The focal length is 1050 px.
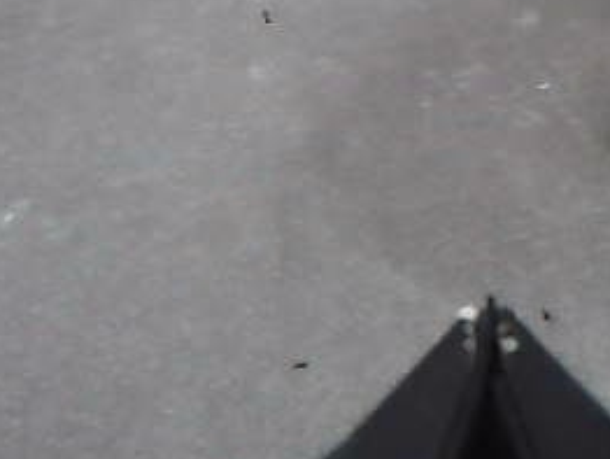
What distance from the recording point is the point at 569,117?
39.1cm

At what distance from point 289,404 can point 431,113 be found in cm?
15.3

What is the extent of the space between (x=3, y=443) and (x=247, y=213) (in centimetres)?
11.0

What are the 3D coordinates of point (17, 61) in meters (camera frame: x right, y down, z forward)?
(-0.134, -0.081, 0.528)

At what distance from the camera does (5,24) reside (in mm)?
570

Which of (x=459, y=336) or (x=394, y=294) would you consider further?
(x=394, y=294)

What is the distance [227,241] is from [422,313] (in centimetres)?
8.4

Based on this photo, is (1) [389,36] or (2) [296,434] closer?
(2) [296,434]

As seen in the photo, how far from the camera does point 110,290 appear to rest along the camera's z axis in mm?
366

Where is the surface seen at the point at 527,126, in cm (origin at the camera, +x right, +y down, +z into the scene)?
(8.3, -3.8, 39.1)

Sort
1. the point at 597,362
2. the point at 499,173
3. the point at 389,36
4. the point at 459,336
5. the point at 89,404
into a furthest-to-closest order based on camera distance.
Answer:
1. the point at 389,36
2. the point at 499,173
3. the point at 89,404
4. the point at 597,362
5. the point at 459,336

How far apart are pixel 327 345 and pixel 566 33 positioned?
201 millimetres

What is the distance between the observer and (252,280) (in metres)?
0.353

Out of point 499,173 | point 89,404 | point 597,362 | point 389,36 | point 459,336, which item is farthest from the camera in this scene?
point 389,36

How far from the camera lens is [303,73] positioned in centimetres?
46.3

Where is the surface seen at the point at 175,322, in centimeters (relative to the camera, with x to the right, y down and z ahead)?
(-3.9, 2.8, 34.5)

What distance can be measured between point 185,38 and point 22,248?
0.519 feet

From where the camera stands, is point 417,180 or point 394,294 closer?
point 394,294

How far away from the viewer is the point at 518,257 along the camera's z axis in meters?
0.332

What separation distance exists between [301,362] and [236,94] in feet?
0.568

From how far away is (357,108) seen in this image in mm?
429

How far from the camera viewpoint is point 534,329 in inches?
12.00

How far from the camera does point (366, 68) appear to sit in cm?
45.6
